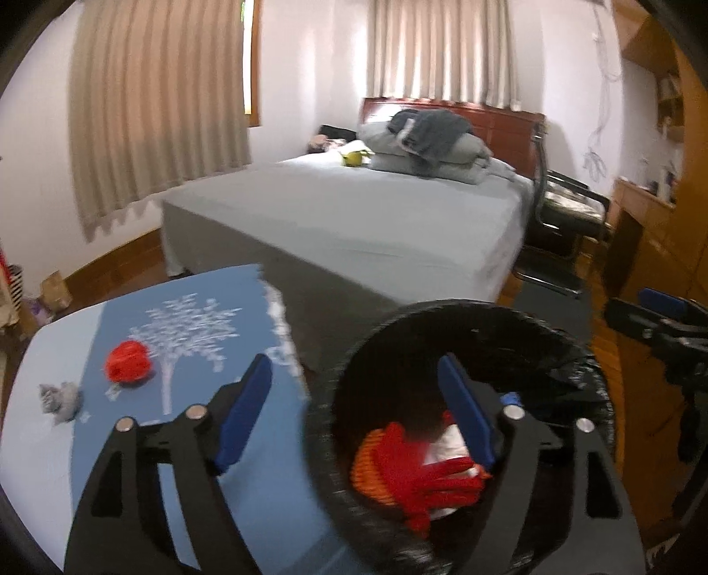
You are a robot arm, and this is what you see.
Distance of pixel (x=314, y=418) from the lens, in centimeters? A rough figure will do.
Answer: ~21 centimeters
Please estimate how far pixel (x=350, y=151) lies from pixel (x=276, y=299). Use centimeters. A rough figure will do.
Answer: ~161 centimeters
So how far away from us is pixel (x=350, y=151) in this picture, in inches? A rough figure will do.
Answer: ~67 inches
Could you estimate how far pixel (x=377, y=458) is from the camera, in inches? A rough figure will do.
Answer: ~10 inches
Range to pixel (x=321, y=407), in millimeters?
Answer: ~219 millimeters
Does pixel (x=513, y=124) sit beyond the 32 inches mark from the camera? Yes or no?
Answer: Yes
